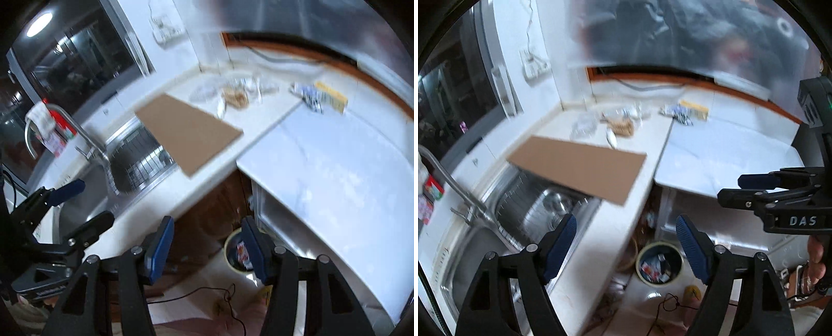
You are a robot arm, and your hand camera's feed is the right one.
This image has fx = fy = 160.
### Is the spot at [622, 110] in excess of 40 cm from the lens?
yes

### Is the round cream bin at [660, 264] less than 200 cm from the camera?
yes

### Is the blue-white wrapper at [677, 115] less than 91 cm out from the lens?
yes

### Along the viewing direction, how far away is the brown cardboard sheet at [576, 166]? Tell me briefly.
Along the camera's viewing axis, the brown cardboard sheet at [576, 166] is 42.3 cm out.

